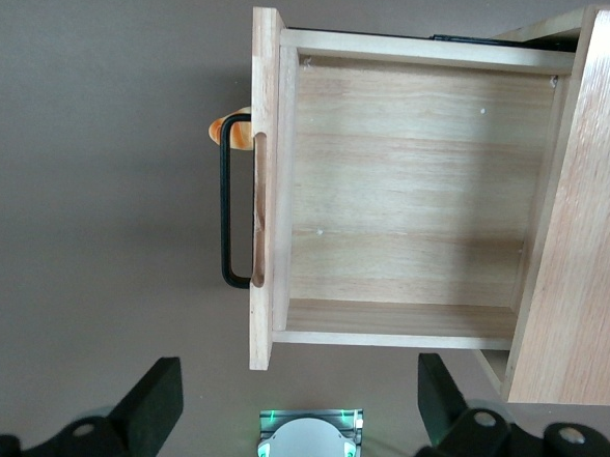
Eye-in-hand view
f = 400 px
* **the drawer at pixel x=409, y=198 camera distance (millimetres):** 431
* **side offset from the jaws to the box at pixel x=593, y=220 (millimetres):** 226 to the right
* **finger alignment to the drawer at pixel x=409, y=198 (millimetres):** 101 to the right; 24 up
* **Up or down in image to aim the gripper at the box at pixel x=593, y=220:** up
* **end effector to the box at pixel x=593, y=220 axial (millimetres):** 161
